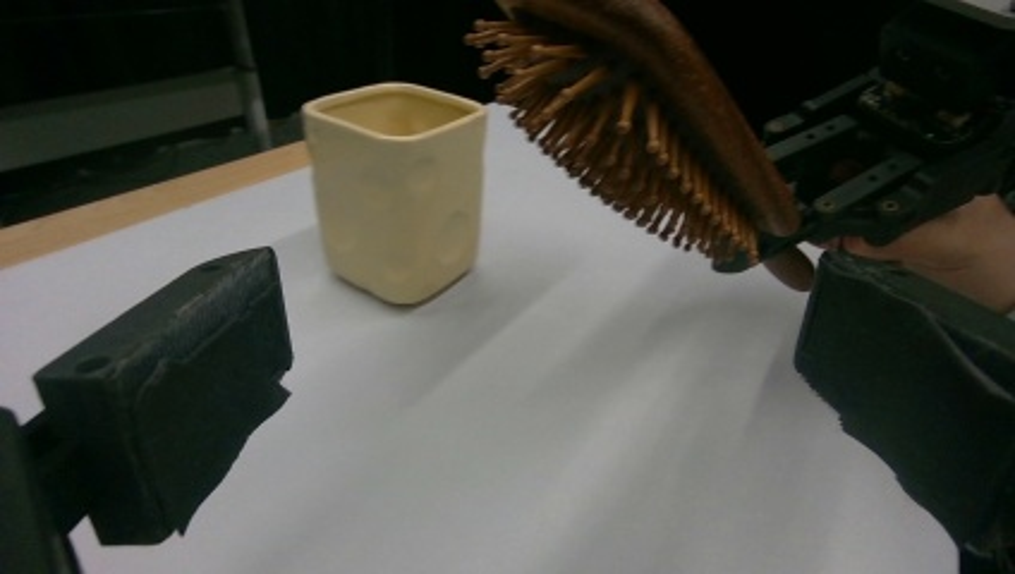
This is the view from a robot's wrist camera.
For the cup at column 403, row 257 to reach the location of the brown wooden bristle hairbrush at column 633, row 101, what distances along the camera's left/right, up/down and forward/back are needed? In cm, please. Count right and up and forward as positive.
(9.6, 3.8, -13.9)
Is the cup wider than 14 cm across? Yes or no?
No
